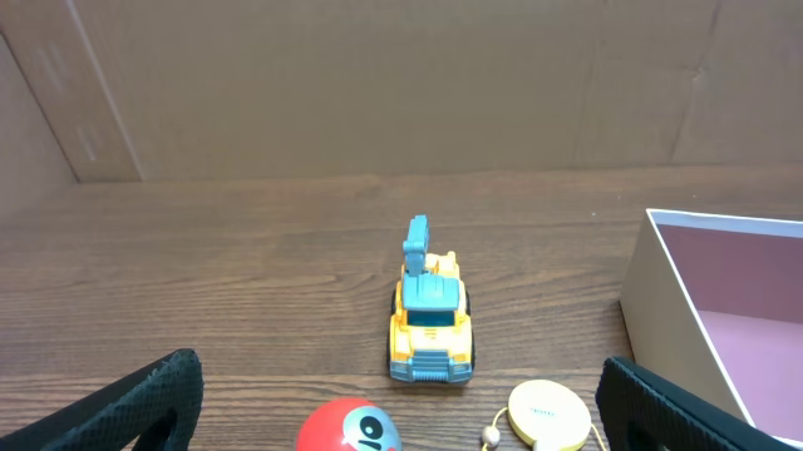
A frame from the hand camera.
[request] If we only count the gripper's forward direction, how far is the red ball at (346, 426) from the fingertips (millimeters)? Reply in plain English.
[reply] 68mm ahead.
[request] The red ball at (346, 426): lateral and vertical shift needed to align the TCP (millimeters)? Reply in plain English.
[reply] I'd say 28mm left and 108mm down.
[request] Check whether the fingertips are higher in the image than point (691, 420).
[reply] Yes.
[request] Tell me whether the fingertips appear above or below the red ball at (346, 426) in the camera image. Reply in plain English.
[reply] In the camera image, the fingertips are above the red ball at (346, 426).
